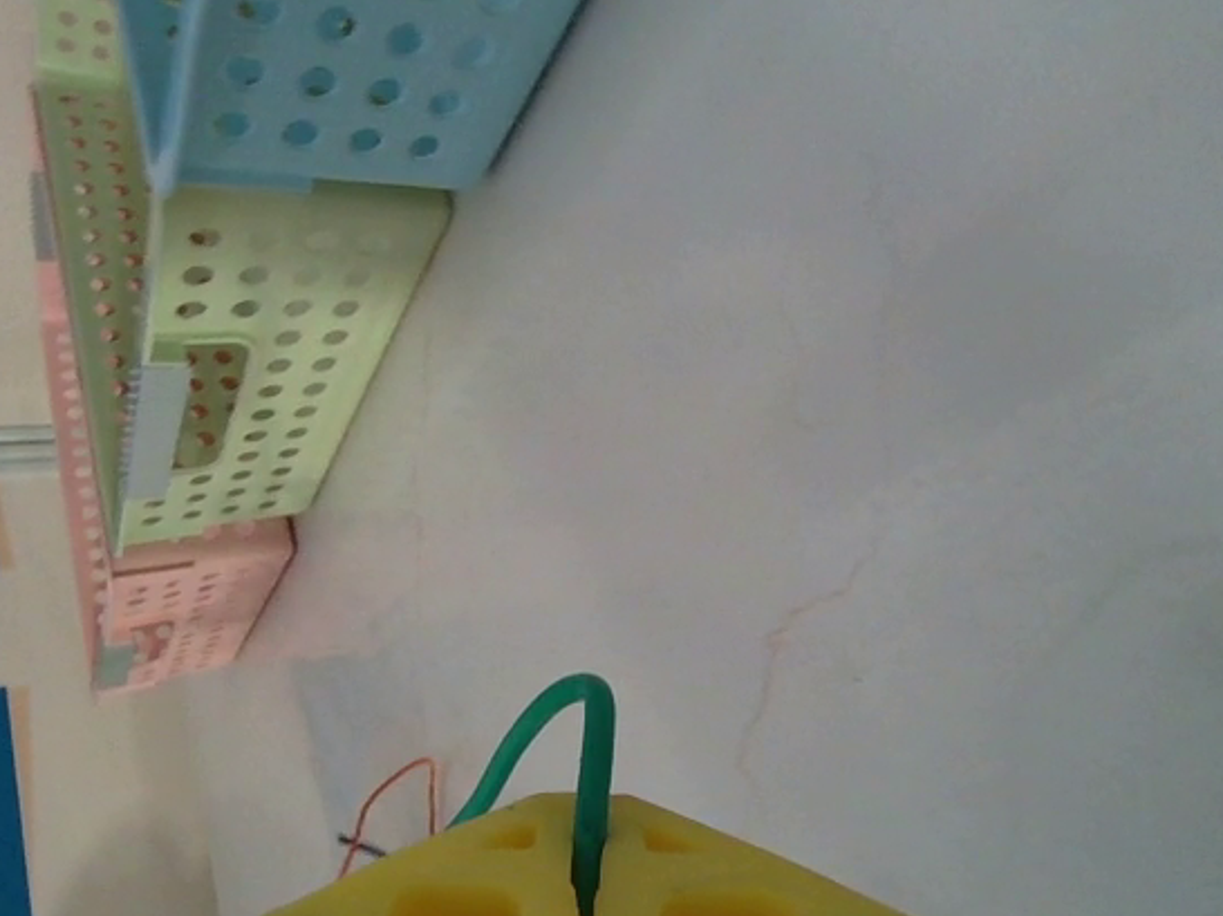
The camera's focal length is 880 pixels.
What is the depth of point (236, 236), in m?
0.23
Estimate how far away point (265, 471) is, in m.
0.35
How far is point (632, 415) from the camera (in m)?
0.20
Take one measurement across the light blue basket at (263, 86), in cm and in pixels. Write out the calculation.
Actual span: about 9.4 cm
Edge pixels: (135, 90), (531, 90)
Span in the image = 531 - 135 = 396 px
